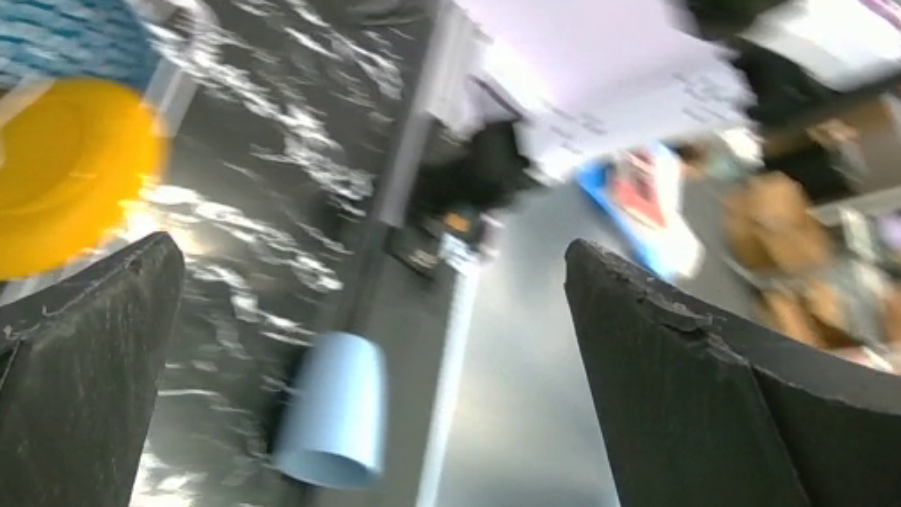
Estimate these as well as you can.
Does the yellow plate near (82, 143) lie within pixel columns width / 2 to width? no
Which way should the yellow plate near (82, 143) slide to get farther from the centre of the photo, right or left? left
